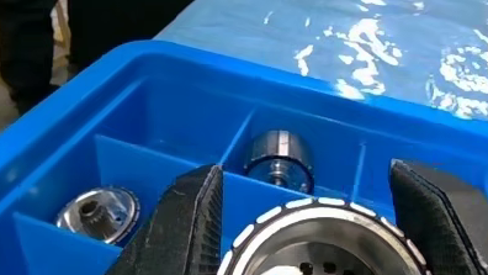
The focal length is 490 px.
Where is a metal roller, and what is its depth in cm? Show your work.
Pixel: (281, 159)
Edge pixels: (251, 150), (312, 166)
Apparent span = sqrt((312 - 251)^2 + (166 - 150)^2) = 63 px
Actual span ≈ 2.7 cm
Depth = focal length * actual span / apparent span = 490 * 2.7 / 63 = 21.0 cm
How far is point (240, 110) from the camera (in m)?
0.225
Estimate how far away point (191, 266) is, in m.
0.070
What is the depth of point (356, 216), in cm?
8.5
